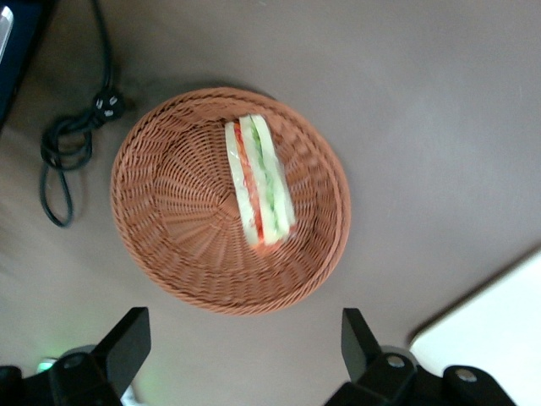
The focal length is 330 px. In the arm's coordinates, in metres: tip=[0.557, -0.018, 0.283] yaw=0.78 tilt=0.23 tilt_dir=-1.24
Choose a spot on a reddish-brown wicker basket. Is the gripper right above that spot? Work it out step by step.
Reddish-brown wicker basket: at (173, 200)
Going straight down, the gripper lands at: (277, 196)
Offset right in the image ≈ -0.146 m
Offset up in the image ≈ -0.041 m
Image right, in the arm's axes = (cos(yaw), sin(yaw)) = (cos(0.78), sin(0.78)) = (0.711, 0.703)
Image up, in the arm's axes = (-sin(yaw), cos(yaw)) = (-0.703, 0.711)
Move = offset right × image right + offset up × image up = -0.146 × (0.711, 0.703) + (-0.041) × (-0.703, 0.711) = (-0.075, -0.132) m
New position = tip + move = (0.557, -0.018) + (-0.075, -0.132) = (0.482, -0.150) m
Length of the move = √((-0.075)² + (-0.132)²) = 0.152 m
Lined up (within 0.02 m)? 0.152 ≥ 0.02, so no
